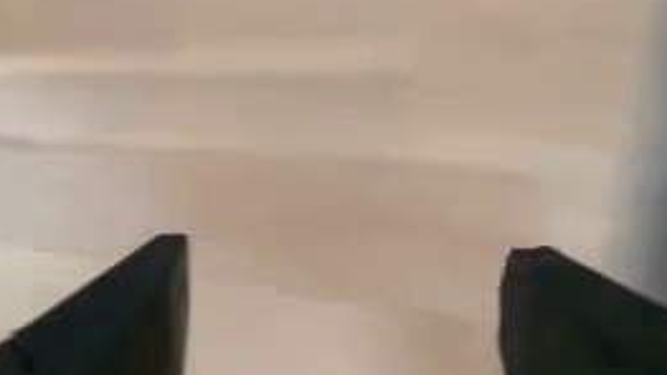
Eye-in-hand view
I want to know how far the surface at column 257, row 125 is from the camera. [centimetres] The surface at column 257, row 125 sits about 30.6cm away.
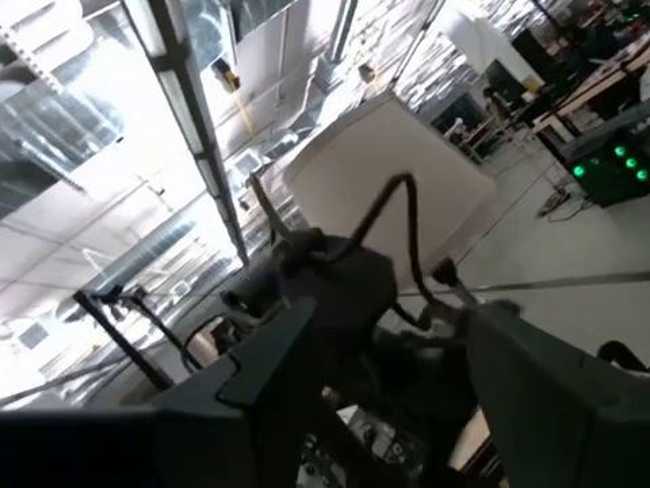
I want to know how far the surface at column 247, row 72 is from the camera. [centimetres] The surface at column 247, row 72 sits about 396.2cm away.
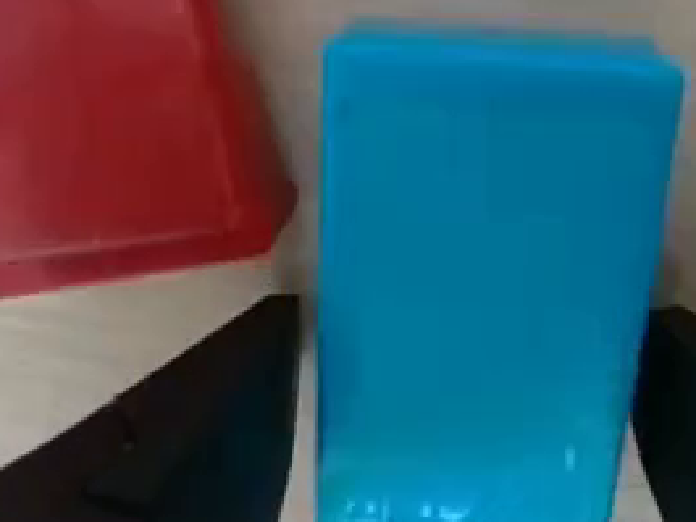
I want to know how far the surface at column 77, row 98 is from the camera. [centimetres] The surface at column 77, row 98 sits about 8.3cm away.
